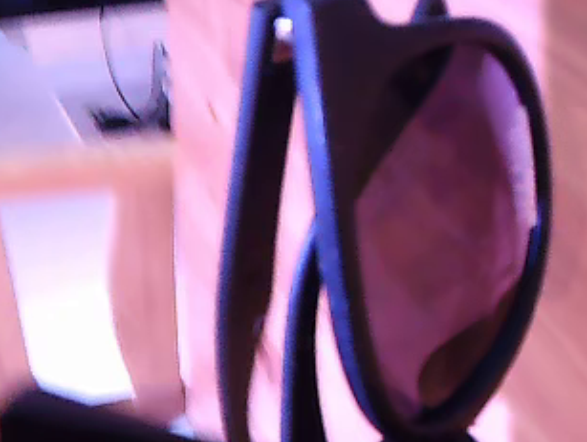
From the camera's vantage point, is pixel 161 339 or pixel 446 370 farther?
pixel 161 339

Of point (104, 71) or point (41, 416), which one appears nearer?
point (41, 416)

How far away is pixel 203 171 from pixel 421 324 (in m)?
0.435

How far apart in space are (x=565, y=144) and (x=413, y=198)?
4.88 inches

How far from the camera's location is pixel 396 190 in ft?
0.392

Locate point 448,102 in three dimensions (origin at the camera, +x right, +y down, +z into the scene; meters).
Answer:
(0.023, -0.018, 0.128)

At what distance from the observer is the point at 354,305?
0.105 m

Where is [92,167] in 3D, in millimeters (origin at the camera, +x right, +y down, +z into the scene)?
(-149, -39, 676)

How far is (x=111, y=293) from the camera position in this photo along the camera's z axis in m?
0.779

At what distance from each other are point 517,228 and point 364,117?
0.044 metres

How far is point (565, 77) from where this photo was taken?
8.89 inches

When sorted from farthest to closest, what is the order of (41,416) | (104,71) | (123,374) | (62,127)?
(104,71) → (62,127) → (123,374) → (41,416)

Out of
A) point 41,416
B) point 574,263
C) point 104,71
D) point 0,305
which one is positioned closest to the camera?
point 41,416

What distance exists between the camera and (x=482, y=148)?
135 millimetres

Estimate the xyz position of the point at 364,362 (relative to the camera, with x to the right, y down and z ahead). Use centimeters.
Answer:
(0.9, 1.8, 10.7)

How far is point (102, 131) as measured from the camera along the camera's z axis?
4.618 feet

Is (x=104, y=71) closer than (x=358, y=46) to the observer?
No

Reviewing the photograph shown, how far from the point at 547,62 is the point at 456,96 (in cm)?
11.3

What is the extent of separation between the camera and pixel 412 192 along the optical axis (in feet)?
0.402

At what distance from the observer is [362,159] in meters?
0.111

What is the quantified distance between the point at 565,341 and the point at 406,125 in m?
0.154

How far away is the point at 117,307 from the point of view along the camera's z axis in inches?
31.15

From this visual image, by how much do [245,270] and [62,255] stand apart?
0.904 metres
